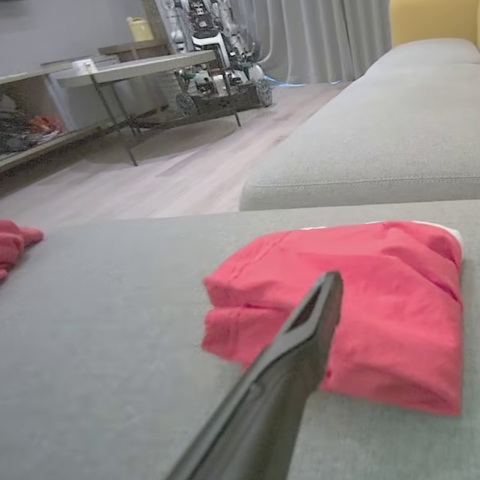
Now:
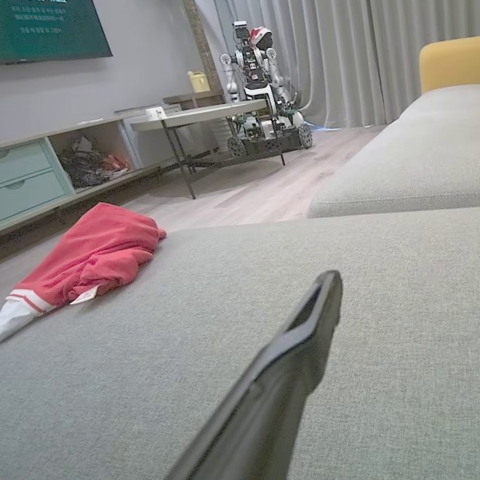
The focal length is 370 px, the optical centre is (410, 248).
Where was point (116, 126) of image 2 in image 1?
[41, 82]
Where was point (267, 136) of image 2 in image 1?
[220, 93]
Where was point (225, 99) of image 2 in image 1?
[171, 50]
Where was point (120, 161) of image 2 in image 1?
[50, 122]
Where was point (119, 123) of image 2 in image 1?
[45, 78]
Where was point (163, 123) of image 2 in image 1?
[92, 79]
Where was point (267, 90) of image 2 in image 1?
[218, 40]
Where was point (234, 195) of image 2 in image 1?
[181, 162]
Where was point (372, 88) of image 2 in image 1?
[339, 39]
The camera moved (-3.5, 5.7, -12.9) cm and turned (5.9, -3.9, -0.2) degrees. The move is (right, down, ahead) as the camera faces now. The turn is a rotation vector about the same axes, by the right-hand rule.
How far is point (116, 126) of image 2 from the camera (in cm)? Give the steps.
In image 1: (41, 82)
Lens distortion: too large to triangulate
Depth ≈ 227.1 cm
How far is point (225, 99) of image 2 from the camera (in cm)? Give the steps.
In image 1: (171, 50)
Lens distortion: too large to triangulate
Depth ≈ 321.0 cm
